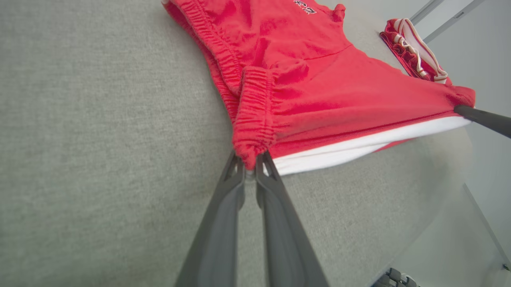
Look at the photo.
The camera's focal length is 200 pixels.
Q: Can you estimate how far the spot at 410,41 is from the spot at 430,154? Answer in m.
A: 0.244 m
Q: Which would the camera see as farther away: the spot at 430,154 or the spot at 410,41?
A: the spot at 410,41
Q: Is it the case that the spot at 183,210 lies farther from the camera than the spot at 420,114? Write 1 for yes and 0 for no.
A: 0
